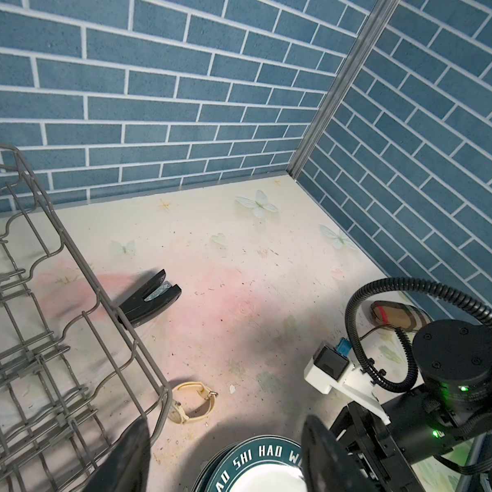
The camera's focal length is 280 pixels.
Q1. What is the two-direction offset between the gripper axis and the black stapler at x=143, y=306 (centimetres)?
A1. Left by 12.0 centimetres, down by 14.4 centimetres.

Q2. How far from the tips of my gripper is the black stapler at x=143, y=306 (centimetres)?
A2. 32.6 centimetres.

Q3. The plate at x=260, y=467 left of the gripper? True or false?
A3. False.

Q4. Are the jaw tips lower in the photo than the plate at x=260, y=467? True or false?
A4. False.

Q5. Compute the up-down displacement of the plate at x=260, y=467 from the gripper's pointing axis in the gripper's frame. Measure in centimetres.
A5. Down by 25.8 centimetres.

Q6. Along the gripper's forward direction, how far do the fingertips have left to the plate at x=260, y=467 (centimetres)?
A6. 12.6 centimetres.

